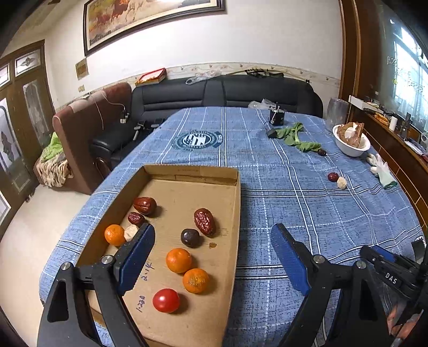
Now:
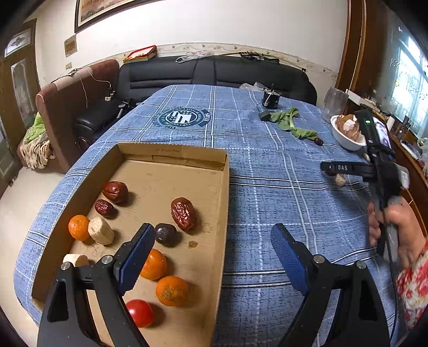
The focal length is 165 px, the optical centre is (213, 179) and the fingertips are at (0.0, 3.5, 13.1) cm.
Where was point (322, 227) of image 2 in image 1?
[324, 228]
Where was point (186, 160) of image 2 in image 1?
[204, 178]
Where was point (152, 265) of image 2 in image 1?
[179, 261]
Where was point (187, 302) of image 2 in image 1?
[207, 290]
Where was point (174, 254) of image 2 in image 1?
[197, 252]
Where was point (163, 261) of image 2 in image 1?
[188, 258]
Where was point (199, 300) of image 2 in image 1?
[217, 289]
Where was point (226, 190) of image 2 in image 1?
[238, 202]
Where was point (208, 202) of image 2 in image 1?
[224, 211]
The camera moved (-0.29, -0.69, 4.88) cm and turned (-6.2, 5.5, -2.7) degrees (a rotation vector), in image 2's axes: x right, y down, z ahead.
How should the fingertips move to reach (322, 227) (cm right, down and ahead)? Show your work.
Match in image 1: (324, 228)
Lens distortion: too large to triangulate
Depth: about 20.6 cm
Right of the camera: about 16.8 cm
Down from the camera: about 7.4 cm
From the fingertips = (right, down, depth) - fingertips = (16.8, 7.4, 20.6) - (0.0, 3.5, 13.1) = (16.8, 3.9, 7.5) cm
Would closing now pinch that exact spot? no
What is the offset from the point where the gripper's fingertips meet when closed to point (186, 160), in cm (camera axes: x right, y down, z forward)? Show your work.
Match in image 1: (204, 178)
Lens distortion: small
Without the rotation = (204, 178) rotated by (6.2, -5.5, 2.7) degrees = (188, 159)
Shift in x = 188 - 186 = 2 px, too small to triangulate
Depth: about 27.0 cm
Right of the camera = (x - centre x) * depth / focal length = (186 - 213) * 27.0 / 165 = -4.4 cm
Down from the camera = (y - centre y) * depth / focal length = (160 - 179) * 27.0 / 165 = -3.1 cm
From the fingertips = (right, down, depth) - fingertips = (-4.4, -3.1, 27.0) - (0.0, 3.5, 13.1) = (-4.4, -6.6, 13.9) cm
Would closing now pinch that exact spot? no
